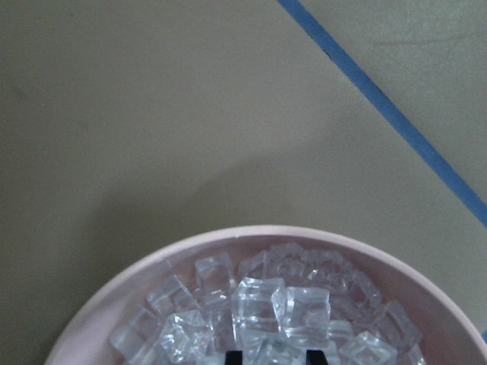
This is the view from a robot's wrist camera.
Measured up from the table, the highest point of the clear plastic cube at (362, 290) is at 1.9 inches.
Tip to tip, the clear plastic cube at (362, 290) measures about 0.8 inches.
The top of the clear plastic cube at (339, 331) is 2.1 inches above the table.
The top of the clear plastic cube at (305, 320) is 2.3 inches above the table.
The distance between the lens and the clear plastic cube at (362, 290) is 7.3 inches.
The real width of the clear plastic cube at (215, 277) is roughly 0.8 inches.
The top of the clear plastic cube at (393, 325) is 2.0 inches above the table.
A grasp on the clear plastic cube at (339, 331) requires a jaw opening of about 0.5 inches.
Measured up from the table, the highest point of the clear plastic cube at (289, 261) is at 1.9 inches.
